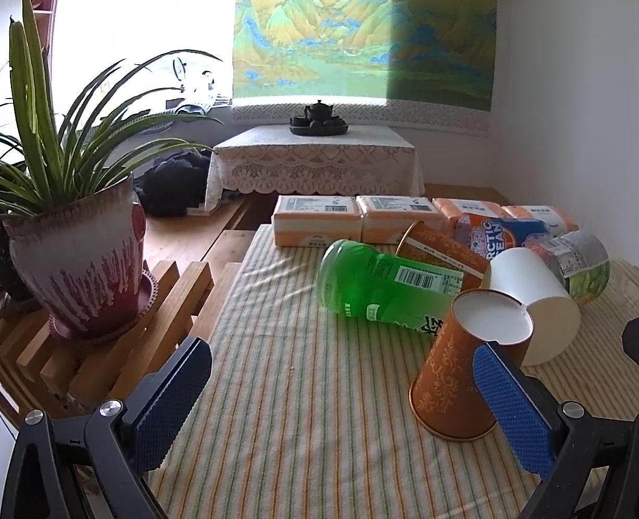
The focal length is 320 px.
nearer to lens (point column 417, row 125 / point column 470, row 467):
Point column 470, row 467
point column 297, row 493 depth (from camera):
0.149 m
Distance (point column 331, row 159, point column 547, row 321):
0.927 m
